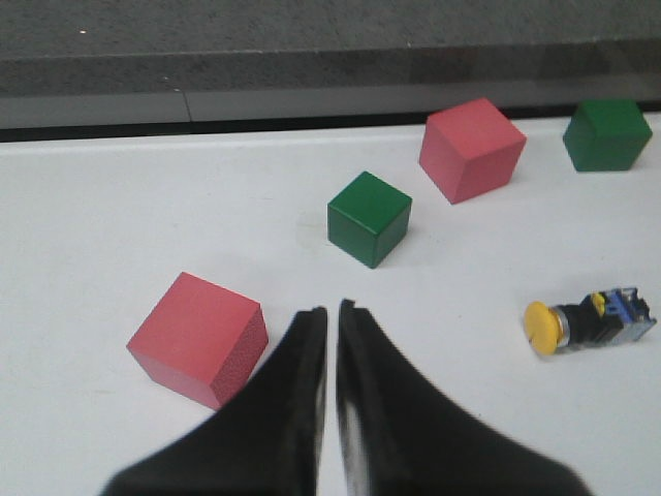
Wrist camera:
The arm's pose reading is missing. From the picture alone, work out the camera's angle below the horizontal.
About 55°.
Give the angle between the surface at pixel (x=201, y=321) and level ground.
About 2°.
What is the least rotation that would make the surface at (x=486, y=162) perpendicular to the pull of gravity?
About 90°.
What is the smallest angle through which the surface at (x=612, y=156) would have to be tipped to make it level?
About 89°.
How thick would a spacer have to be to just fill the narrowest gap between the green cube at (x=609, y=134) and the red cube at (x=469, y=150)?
About 6.8cm.
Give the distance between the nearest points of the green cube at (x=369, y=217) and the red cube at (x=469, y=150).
About 5.4cm.
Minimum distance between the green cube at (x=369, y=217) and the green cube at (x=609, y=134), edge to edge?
About 17.9cm.
